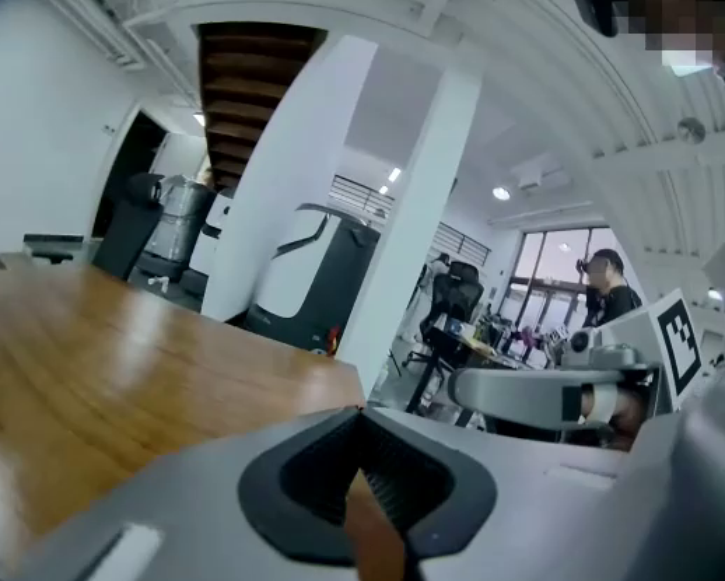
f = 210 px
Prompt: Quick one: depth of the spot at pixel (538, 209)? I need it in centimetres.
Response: That's 554 centimetres.

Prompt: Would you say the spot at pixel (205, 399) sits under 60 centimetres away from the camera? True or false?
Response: True.

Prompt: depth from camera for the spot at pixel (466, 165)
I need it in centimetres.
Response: Looks like 556 centimetres.

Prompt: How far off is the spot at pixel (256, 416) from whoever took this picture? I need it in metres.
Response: Roughly 0.26 metres from the viewpoint.

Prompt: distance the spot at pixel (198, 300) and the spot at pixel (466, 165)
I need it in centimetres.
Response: That's roughly 717 centimetres.

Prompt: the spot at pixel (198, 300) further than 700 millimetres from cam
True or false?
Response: True.

